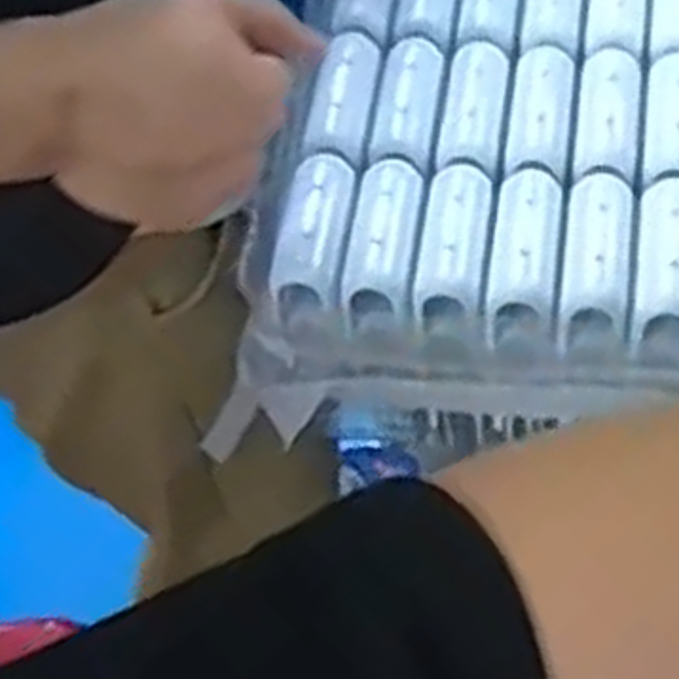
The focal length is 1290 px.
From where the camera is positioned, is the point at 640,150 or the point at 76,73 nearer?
the point at 76,73

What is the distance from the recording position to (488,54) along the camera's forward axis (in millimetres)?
642

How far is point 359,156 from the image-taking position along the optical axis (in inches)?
24.09

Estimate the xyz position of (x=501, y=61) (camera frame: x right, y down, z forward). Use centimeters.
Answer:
(8.1, -13.6, 63.9)

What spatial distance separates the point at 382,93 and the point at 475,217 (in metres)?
0.090

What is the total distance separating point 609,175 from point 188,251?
0.212 metres

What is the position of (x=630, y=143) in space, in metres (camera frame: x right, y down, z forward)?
(0.136, -0.091, 0.596)

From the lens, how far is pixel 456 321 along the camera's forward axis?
56.6 cm

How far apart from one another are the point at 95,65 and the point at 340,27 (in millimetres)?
211

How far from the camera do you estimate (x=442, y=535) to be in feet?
0.967

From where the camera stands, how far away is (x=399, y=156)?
23.92 inches

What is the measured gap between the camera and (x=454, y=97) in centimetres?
62.4

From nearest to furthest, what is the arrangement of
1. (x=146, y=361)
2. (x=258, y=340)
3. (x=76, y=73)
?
(x=76, y=73), (x=258, y=340), (x=146, y=361)

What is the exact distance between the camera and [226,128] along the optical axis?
50.5 cm

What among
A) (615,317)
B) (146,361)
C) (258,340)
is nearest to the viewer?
(615,317)

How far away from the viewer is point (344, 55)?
64.2cm

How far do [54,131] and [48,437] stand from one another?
0.286 m

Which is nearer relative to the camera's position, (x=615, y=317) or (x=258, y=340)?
(x=615, y=317)

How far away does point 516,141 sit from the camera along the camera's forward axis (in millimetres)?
604

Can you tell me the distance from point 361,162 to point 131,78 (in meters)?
0.158

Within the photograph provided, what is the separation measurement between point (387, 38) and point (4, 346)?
0.253 m

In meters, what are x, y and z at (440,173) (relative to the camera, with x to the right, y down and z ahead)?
(0.048, -0.076, 0.599)

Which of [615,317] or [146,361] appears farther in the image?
[146,361]
